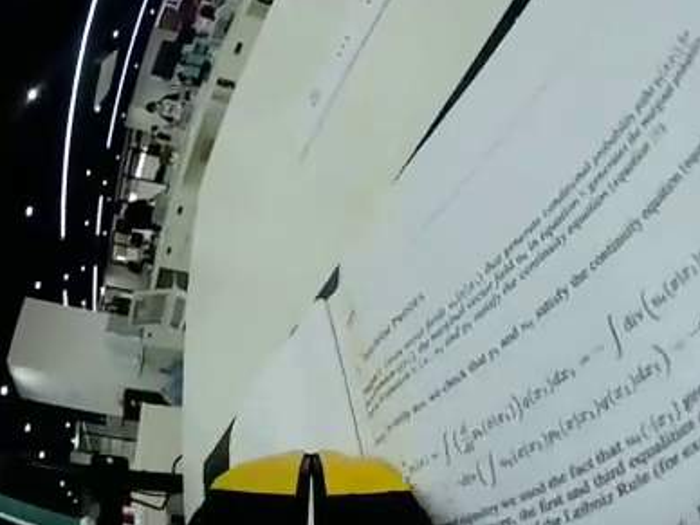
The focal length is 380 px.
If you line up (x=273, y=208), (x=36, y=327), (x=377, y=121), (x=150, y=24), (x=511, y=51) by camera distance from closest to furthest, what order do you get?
(x=511, y=51), (x=377, y=121), (x=273, y=208), (x=36, y=327), (x=150, y=24)

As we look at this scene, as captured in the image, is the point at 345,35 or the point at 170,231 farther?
the point at 170,231

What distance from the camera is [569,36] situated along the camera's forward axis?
7.5 centimetres

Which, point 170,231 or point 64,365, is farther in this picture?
point 64,365

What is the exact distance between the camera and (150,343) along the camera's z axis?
3058 mm

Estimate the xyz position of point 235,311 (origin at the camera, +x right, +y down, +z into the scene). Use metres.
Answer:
(-0.101, 0.043, 0.326)

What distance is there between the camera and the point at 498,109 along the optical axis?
95 millimetres

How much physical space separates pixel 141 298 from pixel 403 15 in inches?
122.55

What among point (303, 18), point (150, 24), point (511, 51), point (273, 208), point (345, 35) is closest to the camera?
point (511, 51)

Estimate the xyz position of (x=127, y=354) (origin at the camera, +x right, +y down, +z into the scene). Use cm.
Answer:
(-242.9, 99.4, 357.9)

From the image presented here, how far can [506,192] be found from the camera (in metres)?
0.089

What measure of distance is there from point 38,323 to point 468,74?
4.962 m

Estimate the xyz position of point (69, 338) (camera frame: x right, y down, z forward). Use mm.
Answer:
(-3170, 826, 3416)

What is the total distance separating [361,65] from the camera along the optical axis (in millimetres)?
200

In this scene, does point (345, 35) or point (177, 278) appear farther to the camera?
point (177, 278)

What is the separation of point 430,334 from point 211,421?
0.313 m

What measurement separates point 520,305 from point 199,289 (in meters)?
0.538

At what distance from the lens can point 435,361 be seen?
0.096 m

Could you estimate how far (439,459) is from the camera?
0.084 m

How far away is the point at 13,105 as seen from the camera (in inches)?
99.30

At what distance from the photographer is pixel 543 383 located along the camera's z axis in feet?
0.219

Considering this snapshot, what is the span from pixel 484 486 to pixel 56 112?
5252 millimetres
